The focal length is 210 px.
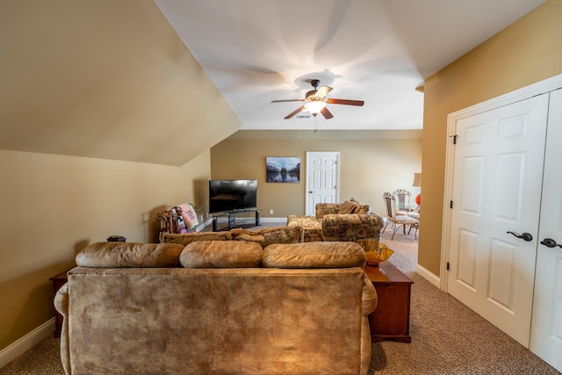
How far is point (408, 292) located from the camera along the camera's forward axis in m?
1.79

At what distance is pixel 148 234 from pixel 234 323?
294cm

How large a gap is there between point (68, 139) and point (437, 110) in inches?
162

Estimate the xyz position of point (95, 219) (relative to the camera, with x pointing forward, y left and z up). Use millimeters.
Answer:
(2520, 2186, -372)

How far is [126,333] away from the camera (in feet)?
4.53

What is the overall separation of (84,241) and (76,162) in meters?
0.88

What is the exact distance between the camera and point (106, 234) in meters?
2.69

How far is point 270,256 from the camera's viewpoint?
56.1 inches

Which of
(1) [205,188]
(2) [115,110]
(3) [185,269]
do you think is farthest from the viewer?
(1) [205,188]

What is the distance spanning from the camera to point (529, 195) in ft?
5.75

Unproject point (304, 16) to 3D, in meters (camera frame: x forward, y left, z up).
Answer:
(1.72, -0.19, 1.38)

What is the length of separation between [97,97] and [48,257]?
1548 mm

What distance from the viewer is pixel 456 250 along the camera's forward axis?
2457mm

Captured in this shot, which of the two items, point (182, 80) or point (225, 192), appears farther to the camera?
point (225, 192)

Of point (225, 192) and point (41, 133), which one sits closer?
point (41, 133)

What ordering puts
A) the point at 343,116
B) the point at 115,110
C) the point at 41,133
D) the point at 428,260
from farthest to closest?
the point at 343,116
the point at 428,260
the point at 115,110
the point at 41,133

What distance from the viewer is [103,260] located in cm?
141

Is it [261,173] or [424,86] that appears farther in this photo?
[261,173]

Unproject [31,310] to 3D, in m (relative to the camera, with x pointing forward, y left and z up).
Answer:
(1.82, 2.12, -1.04)

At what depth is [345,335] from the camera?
1377mm

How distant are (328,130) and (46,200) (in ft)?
19.0

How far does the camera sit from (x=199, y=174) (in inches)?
229

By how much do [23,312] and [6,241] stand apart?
0.61m
